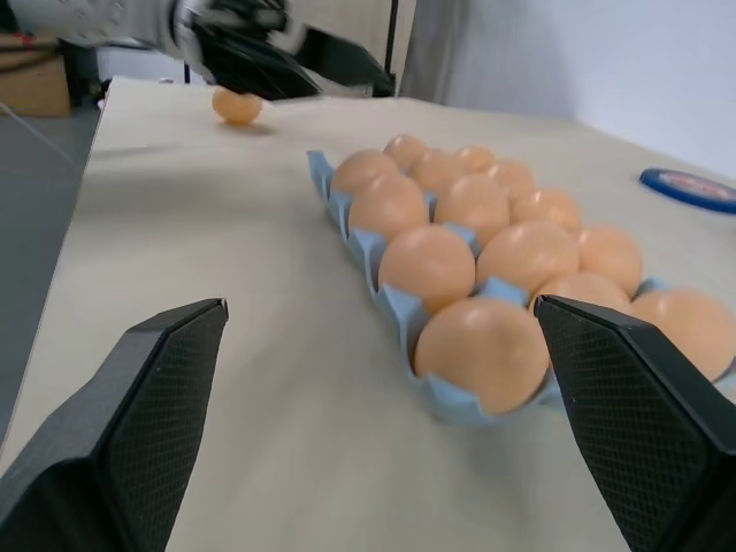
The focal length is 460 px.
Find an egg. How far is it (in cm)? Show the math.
Pixel: (428, 261)
Edge pixels: (390, 243), (471, 289)
Apparent size = sqrt((471 - 390)**2 + (289 - 243)**2) = 93 px
True size ~ 3.8 cm
Depth = focal length * true size / apparent size = 460 * 3.8 / 93 = 18.8 cm
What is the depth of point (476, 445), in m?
0.158
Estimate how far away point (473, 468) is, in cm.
14.9
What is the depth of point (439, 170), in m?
0.270
